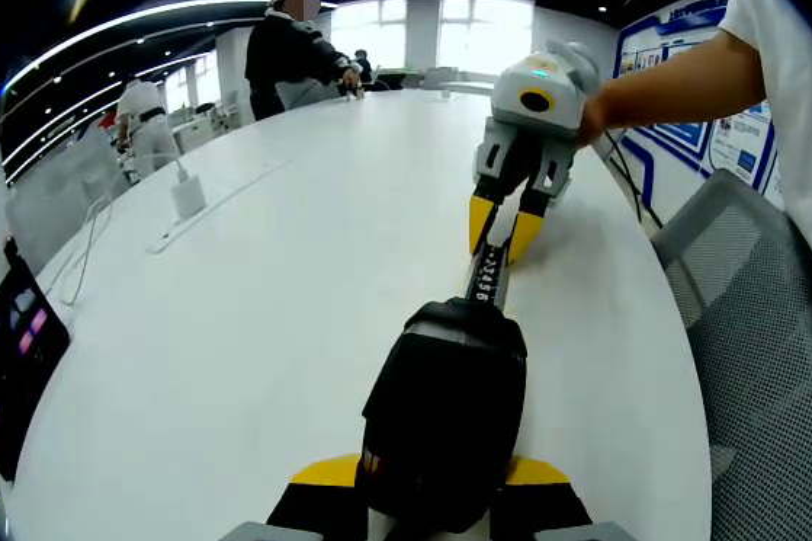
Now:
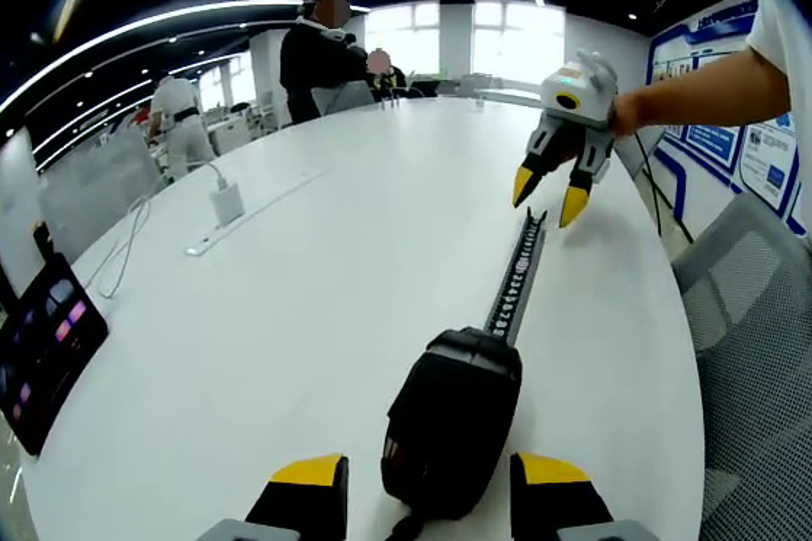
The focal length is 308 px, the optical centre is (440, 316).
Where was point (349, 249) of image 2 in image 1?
[314, 236]
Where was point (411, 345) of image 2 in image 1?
[385, 333]
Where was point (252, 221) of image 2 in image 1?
[213, 214]
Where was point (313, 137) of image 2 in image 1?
[277, 129]
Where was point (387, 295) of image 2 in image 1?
[356, 282]
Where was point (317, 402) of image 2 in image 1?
[285, 401]
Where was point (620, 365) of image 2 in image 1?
[609, 345]
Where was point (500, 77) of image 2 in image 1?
[465, 70]
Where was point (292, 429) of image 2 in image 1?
[260, 434]
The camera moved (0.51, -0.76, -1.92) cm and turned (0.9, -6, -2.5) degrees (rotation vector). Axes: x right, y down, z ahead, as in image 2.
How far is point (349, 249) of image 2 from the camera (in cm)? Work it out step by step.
Match in image 1: (314, 236)
Lens distortion: too large to triangulate
Depth ≈ 31.5 cm
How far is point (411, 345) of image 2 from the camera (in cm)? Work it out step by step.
Match in image 1: (385, 333)
Lens distortion: small
Corrected for the turn = (385, 333) rotated by (-0.9, 6, 2.5) degrees = (417, 336)
Disparity in y = 336 - 345 = -9 px, too small to triangulate
Depth ≈ 22.9 cm
